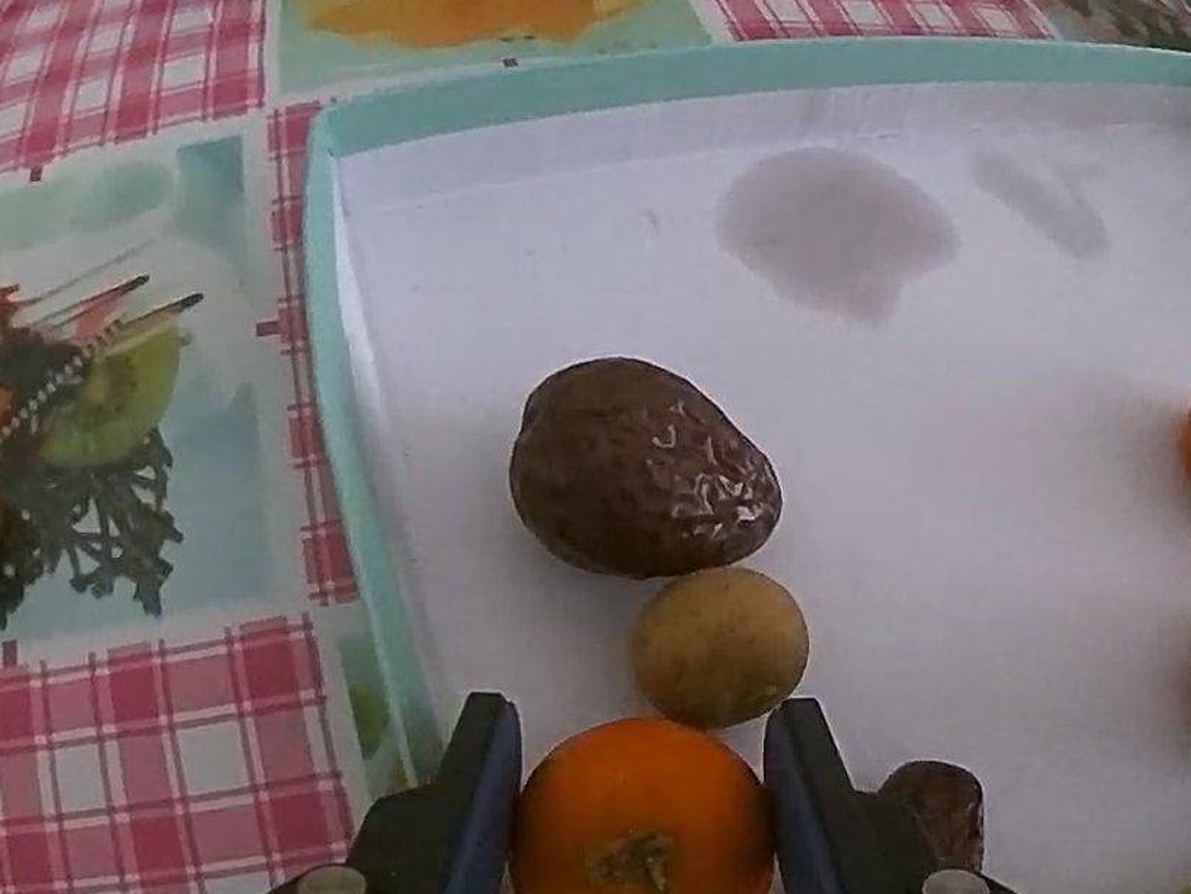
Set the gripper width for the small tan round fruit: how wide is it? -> roughly 2.6 cm
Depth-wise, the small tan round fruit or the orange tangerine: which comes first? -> the orange tangerine
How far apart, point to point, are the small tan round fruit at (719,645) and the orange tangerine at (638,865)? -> roughly 3.6 cm
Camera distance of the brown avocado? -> roughly 13.0 cm
